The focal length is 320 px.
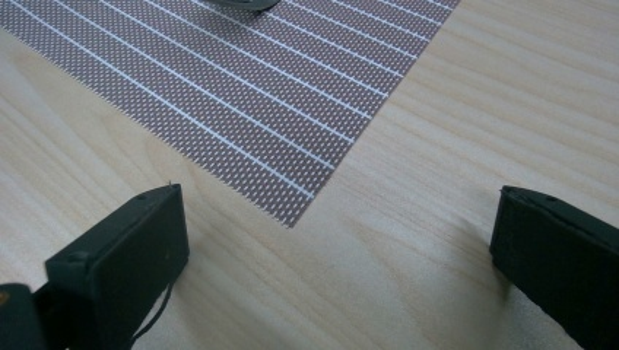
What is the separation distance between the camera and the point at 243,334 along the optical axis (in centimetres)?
8.8

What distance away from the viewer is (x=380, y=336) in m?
0.09

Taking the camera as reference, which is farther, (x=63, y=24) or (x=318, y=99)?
(x=63, y=24)

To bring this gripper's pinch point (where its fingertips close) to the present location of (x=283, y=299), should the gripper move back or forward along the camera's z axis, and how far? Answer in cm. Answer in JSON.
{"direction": "back", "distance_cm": 2.1}

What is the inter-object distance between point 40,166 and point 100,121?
0.082ft

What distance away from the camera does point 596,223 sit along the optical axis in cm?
6.1

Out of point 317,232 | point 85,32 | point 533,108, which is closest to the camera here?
point 317,232

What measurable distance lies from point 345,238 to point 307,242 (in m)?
0.01

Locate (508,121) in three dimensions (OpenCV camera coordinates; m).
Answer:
(0.075, -0.020, 0.119)

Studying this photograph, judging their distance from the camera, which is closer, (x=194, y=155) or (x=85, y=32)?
(x=194, y=155)

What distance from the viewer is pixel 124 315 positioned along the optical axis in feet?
0.19

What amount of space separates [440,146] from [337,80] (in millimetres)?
47

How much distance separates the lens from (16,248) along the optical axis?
0.10 metres

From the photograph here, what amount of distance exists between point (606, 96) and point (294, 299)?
0.14m

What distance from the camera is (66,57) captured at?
13.5 centimetres

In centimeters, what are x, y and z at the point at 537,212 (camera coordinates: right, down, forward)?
(5.0, 0.8, 6.9)

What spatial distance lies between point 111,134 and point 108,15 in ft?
0.23

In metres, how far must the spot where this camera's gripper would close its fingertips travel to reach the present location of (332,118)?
0.03

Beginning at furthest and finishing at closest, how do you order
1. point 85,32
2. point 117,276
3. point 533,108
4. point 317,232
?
1. point 85,32
2. point 533,108
3. point 317,232
4. point 117,276

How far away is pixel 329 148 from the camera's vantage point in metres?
0.11

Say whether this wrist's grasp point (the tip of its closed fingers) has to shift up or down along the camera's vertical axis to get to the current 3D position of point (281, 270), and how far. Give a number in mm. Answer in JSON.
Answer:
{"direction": "down", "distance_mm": 22}

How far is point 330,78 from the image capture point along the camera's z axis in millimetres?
129

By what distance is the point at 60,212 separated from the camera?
0.341 feet

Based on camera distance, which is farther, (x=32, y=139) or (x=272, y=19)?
(x=272, y=19)

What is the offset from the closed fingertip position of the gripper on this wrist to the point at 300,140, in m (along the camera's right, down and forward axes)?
(-0.012, -0.019, 0.003)

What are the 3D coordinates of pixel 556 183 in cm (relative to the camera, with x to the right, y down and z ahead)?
(8.5, 0.3, 10.7)

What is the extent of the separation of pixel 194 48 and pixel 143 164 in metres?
0.06
